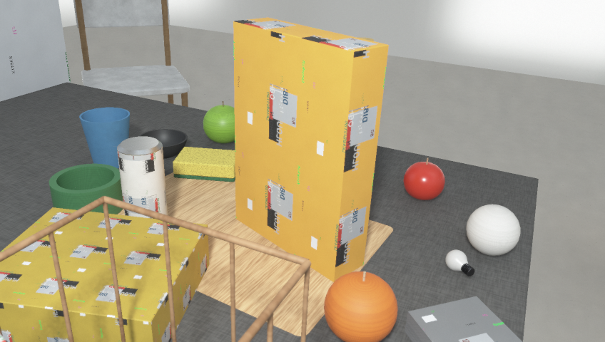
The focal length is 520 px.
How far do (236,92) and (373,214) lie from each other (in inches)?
10.82

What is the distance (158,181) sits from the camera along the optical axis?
2.088ft

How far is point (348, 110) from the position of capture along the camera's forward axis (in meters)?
0.52

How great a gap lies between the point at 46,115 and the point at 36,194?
36.8 cm

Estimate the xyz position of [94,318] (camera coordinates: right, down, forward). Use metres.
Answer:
(-0.187, 0.133, 0.467)

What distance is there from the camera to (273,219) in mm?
670

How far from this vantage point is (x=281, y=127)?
1.995 ft

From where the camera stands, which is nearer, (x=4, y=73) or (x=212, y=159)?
(x=212, y=159)

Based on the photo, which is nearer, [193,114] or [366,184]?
[366,184]

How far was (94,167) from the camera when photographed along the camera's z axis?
2.505ft

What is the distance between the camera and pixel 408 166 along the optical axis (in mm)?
930

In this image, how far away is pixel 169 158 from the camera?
91.5cm

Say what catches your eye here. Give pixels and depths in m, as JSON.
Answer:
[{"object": "sponge", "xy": [205, 164], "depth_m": 0.832}, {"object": "ball", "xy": [493, 229], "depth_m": 0.647}, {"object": "bulb", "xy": [459, 262], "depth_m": 0.633}, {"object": "can", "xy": [143, 174], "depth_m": 0.620}]

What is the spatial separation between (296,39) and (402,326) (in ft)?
1.07

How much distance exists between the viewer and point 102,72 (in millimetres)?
2439

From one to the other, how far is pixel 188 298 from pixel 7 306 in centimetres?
17.2

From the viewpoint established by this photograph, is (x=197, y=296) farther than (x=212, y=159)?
No

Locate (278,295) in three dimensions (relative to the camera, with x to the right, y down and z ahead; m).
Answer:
(-0.013, 0.068, 0.284)
